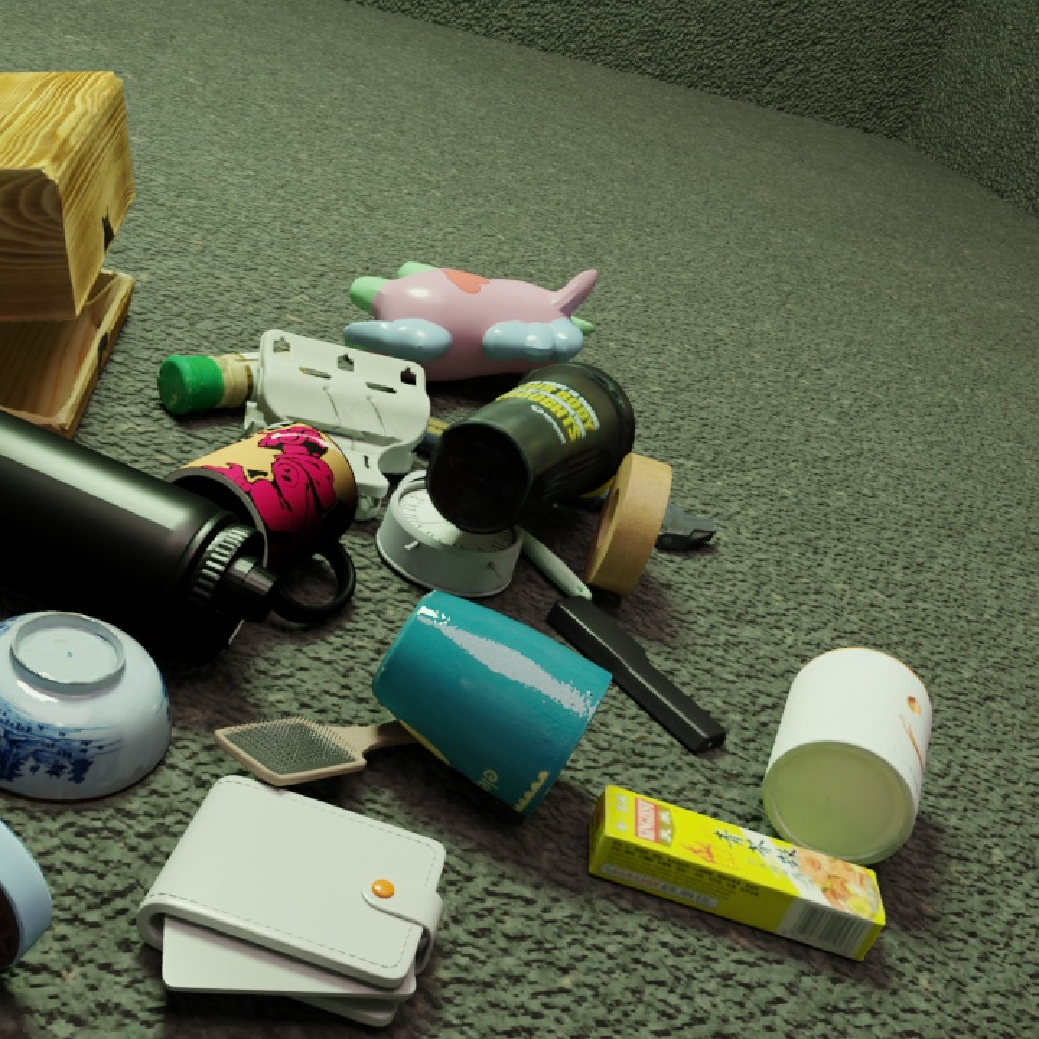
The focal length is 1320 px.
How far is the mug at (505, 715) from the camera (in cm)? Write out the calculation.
Opposite edges: (394, 638), (575, 750)
Actual size parallel to the image plane ≈ 11.1 cm
Apparent size = √((575 - 394)² + (750 - 638)²) = 213 px
Distance from the camera = focal length · actual size / apparent size = 1320 · 11.1 / 213 = 68.8 cm
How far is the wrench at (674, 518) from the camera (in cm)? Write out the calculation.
Opposite edges: (427, 431), (709, 543)
Actual size parallel to the image plane ≈ 23.1 cm
Apparent size = √((709 - 427)² + (543 - 431)²) = 303 px
Distance from the camera = focal length · actual size / apparent size = 1320 · 23.1 / 303 = 100.6 cm
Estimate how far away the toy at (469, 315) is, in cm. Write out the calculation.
Opposite edges: (346, 326), (586, 336)
Actual size parallel to the image plane ≈ 20.2 cm
Apparent size = √((586 - 346)² + (336 - 326)²) = 240 px
Distance from the camera = focal length · actual size / apparent size = 1320 · 20.2 / 240 = 111.1 cm
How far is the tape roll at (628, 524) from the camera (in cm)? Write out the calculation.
Opposite edges: (651, 458), (609, 593)
Actual size parallel to the image plane ≈ 9.5 cm
Apparent size = √((651 - 609)² + (593 - 458)²) = 141 px
Distance from the camera = focal length · actual size / apparent size = 1320 · 9.5 / 141 = 88.9 cm
